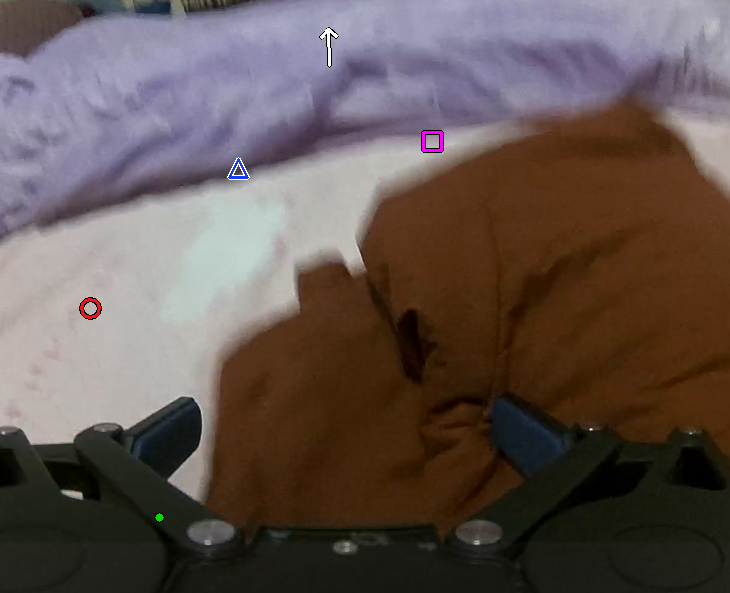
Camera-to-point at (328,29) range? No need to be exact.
Approximately 58 centimetres
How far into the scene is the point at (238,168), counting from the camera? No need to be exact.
Approximately 43 centimetres
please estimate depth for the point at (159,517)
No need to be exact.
Approximately 6 centimetres
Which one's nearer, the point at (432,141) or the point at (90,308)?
The point at (90,308)
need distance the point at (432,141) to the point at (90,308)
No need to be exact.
Approximately 34 centimetres
